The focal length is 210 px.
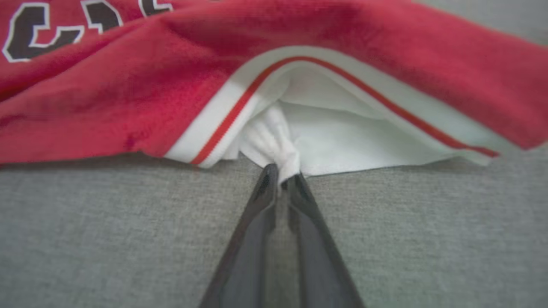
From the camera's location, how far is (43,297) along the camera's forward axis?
6.8cm
